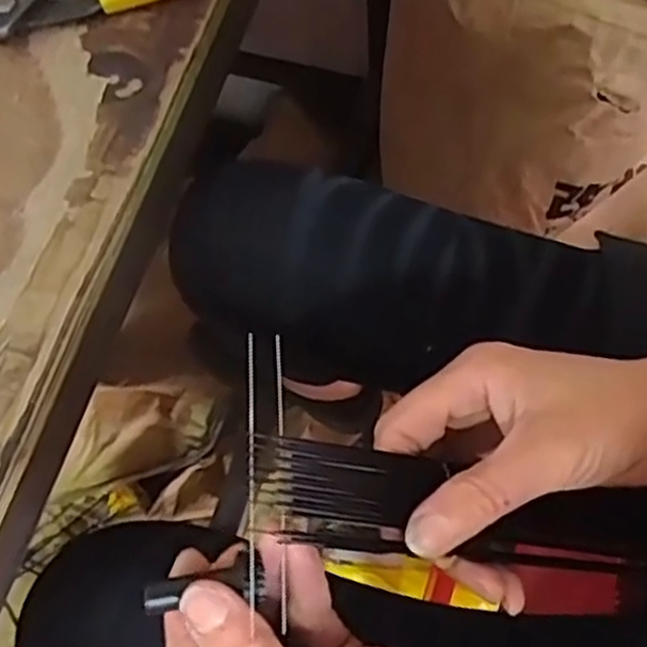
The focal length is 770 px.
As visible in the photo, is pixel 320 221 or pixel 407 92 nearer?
pixel 320 221

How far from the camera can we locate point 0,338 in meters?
0.342

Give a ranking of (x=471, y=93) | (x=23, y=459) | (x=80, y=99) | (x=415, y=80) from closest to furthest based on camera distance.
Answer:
1. (x=23, y=459)
2. (x=80, y=99)
3. (x=471, y=93)
4. (x=415, y=80)

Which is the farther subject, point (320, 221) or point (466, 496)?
point (320, 221)

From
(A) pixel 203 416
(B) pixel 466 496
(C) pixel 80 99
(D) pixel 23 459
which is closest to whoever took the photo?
(B) pixel 466 496

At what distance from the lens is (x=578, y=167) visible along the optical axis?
25.78 inches

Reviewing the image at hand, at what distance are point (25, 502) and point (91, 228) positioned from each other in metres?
0.125

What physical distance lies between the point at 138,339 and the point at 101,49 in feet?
1.783

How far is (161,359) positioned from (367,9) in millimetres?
475

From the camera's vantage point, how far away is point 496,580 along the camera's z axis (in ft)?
0.923

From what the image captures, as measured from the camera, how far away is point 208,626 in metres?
0.242

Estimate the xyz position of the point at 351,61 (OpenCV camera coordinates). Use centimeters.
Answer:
(3.5, -33.3, 97.2)

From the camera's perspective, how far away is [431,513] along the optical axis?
27.1cm

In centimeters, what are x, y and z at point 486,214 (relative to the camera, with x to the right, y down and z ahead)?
(16.5, -11.0, 77.2)

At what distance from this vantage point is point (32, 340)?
34.0 centimetres

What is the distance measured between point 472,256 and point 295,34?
0.638 metres

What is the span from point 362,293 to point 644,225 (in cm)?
83.9

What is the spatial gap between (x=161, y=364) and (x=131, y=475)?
16.2cm

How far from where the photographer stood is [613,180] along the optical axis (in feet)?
2.249

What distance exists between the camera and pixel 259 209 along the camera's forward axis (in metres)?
0.405

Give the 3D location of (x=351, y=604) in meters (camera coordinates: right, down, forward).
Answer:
(0.015, 0.147, 0.407)

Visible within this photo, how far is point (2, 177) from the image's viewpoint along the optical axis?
372 millimetres

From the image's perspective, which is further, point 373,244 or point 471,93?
point 471,93
